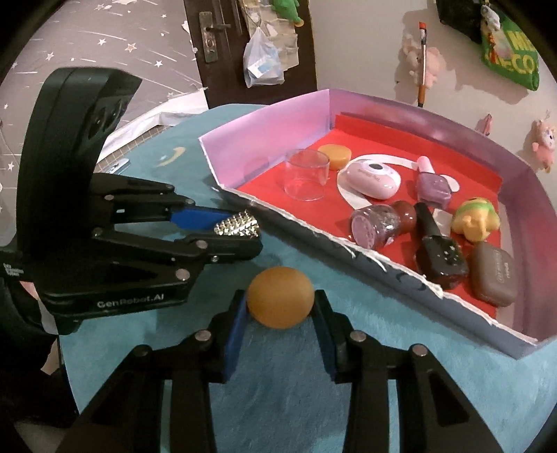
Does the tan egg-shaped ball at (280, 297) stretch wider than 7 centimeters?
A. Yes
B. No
B.
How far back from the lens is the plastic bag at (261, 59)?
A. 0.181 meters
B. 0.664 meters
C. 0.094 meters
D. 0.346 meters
B.
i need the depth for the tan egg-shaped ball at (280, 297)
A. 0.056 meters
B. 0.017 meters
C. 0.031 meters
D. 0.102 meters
D.
